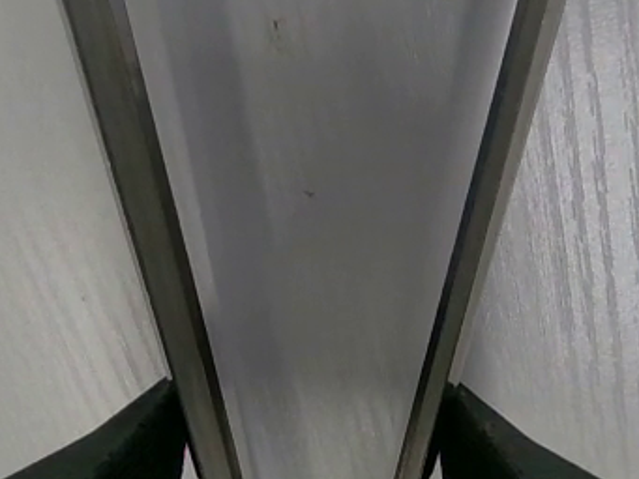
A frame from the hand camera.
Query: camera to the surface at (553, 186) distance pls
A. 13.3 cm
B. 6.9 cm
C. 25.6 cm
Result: A.
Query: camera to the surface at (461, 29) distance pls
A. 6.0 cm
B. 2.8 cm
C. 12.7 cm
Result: C.
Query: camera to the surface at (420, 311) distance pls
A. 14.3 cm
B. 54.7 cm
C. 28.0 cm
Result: A.
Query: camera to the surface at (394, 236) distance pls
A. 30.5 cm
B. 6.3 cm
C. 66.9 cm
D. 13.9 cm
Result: D.
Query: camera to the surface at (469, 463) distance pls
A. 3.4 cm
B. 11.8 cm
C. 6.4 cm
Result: B.
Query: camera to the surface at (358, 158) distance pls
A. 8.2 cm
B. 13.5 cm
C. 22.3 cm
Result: B.
